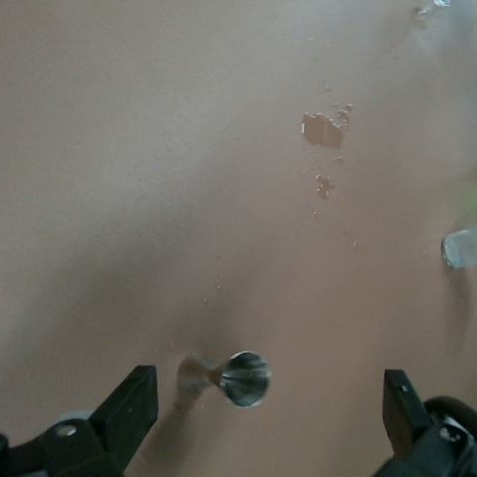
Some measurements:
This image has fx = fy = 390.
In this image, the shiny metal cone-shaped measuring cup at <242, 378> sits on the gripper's left.
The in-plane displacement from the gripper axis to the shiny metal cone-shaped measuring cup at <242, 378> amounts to 3.6 cm to the left and 7.2 cm down.
